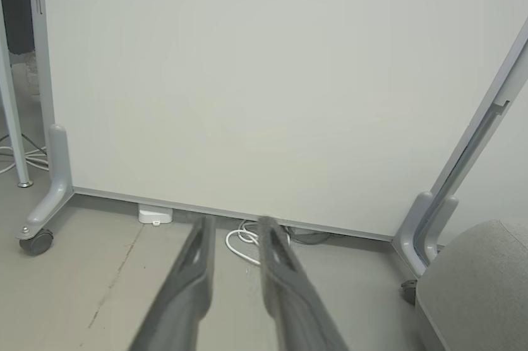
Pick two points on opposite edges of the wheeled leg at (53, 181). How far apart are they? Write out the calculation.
Physical size ≈ 26.7 cm
Edge pixels: (32, 253), (66, 143)
Size in the image = √((66 − 32)² + (253 − 143)²) = 115 px
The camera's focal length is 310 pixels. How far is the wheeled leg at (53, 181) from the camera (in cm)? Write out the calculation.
Depth = focal length × physical size / size in the image = 310 × 26.7 / 115 = 72.0 cm
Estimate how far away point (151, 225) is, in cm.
84.8
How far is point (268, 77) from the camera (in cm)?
65.9
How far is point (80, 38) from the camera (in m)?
0.615
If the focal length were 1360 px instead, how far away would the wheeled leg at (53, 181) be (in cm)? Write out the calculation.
Depth = focal length × physical size / size in the image = 1360 × 26.7 / 115 = 315.8 cm
